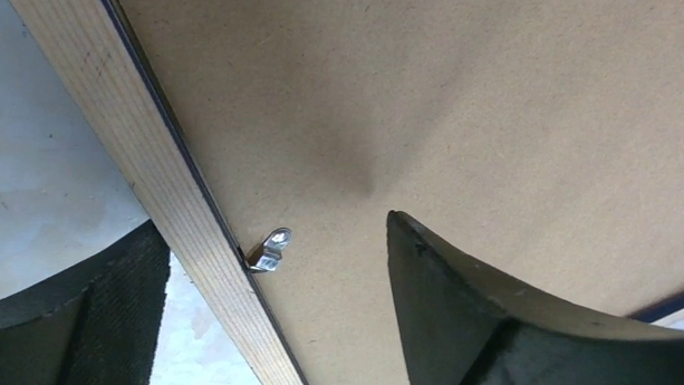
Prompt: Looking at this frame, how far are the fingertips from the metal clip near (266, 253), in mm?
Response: Roughly 17 millimetres

